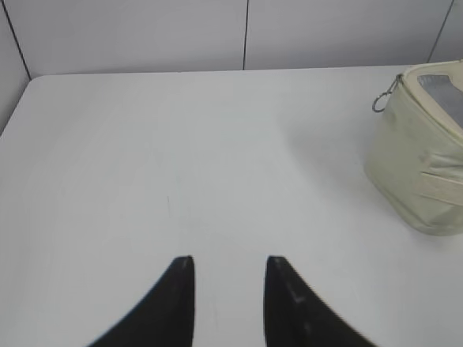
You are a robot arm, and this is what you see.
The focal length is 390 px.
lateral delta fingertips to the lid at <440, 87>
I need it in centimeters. From here, 22.9 cm right.
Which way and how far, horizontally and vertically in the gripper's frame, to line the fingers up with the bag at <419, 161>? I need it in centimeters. Shift 20.5 cm right and 5.5 cm down.
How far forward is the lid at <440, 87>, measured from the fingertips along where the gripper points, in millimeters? 327 mm in the pointing direction.
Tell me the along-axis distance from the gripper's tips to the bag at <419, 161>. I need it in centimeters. About 29.4 cm along the axis.
